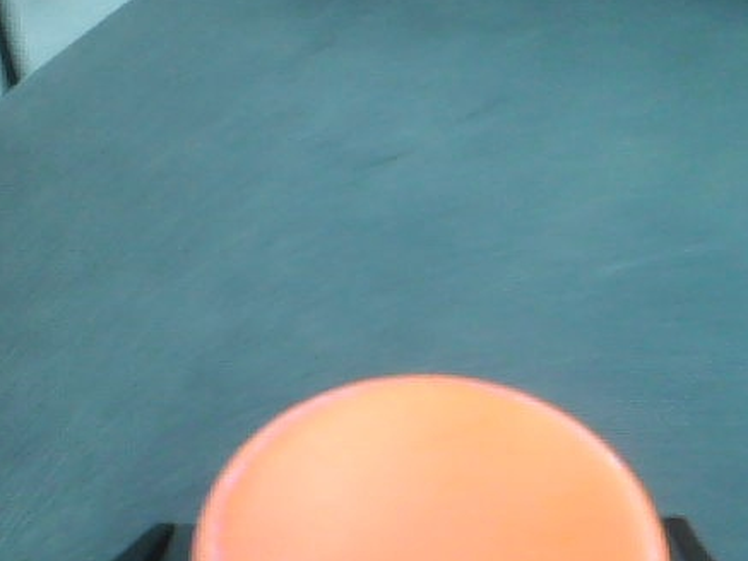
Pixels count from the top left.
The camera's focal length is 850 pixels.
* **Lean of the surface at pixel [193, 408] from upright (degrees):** 90
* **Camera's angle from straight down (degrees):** 47
